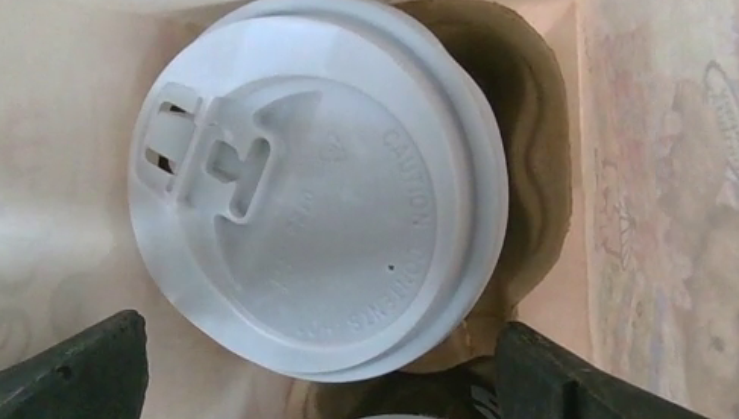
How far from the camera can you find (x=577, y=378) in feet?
0.332

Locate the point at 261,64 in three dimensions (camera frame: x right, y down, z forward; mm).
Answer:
(-22, -29, 133)

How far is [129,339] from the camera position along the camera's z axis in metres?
0.133

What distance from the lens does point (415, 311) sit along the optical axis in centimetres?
13.4

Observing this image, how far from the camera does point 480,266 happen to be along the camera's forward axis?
137mm

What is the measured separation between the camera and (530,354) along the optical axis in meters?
0.119

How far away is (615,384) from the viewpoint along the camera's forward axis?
0.101 m

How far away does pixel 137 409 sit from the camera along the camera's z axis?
0.447ft

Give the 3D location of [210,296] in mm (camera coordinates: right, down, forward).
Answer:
(-35, 19, 140)

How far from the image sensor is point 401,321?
135 mm

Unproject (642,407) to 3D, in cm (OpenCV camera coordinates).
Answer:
(3.8, 2.8, 9.0)

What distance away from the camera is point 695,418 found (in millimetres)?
88
